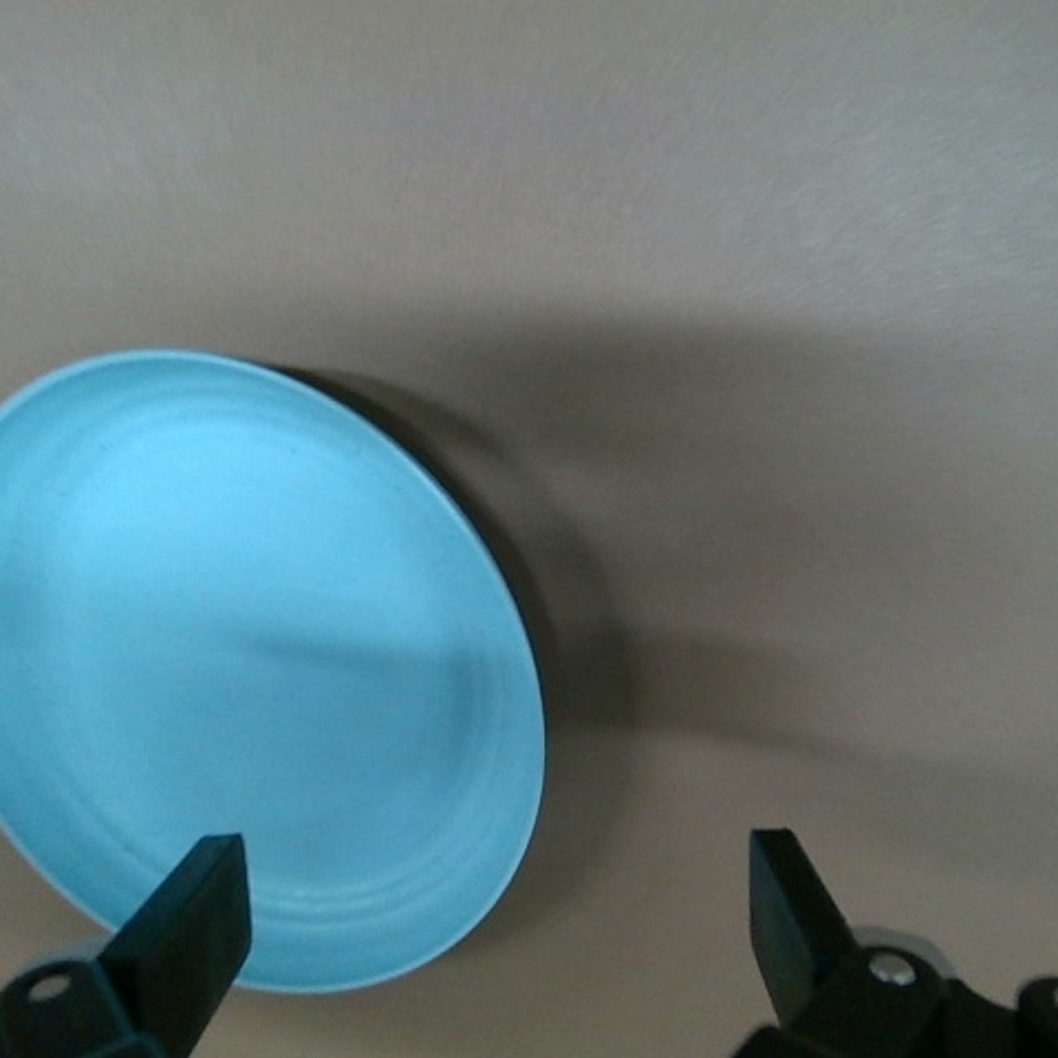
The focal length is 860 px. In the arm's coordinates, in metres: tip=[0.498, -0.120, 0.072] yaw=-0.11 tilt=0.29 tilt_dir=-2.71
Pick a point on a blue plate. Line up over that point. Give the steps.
Blue plate: at (212, 611)
Where the gripper would land: (591, 668)
Gap right in the image ≈ -0.118 m
Gap up in the image ≈ 0.010 m
Image right, in the arm's axes = (cos(yaw), sin(yaw)) = (cos(-0.11), sin(-0.11)) = (0.994, -0.110)
Image up, in the arm's axes = (-sin(yaw), cos(yaw)) = (0.110, 0.994)
Move = gap right · image right + gap up · image up = -0.118 · (0.994, -0.110) + 0.010 · (0.110, 0.994) = (-0.116, 0.023) m
New position = tip + move = (0.498, -0.120) + (-0.116, 0.023) = (0.382, -0.097) m
Length of the move = √((-0.116)² + 0.023²) = 0.118 m
Lined up before moving (within 0.02 m)? 0.118 ≥ 0.02, so no
